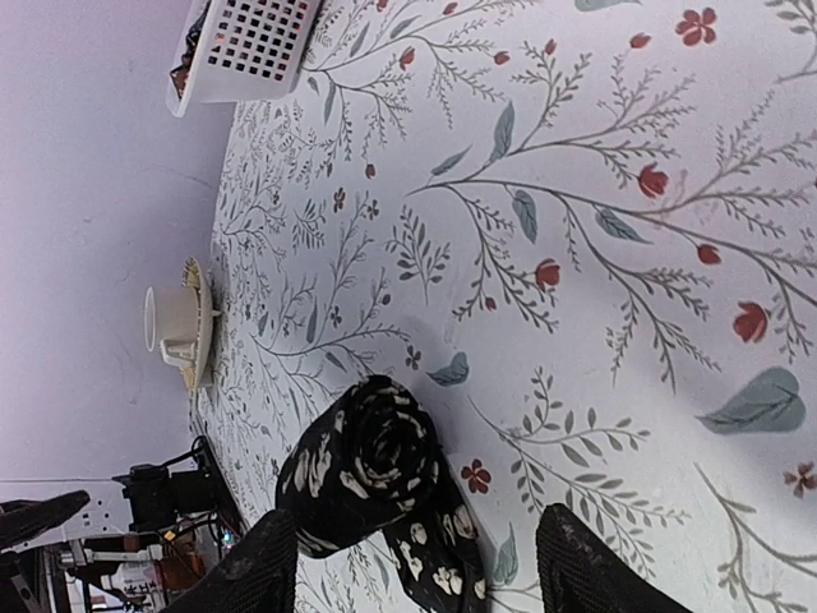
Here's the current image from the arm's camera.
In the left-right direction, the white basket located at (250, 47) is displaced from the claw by one hundred thirty-eight millimetres left.
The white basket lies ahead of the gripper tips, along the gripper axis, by three hundred seventeen millimetres.
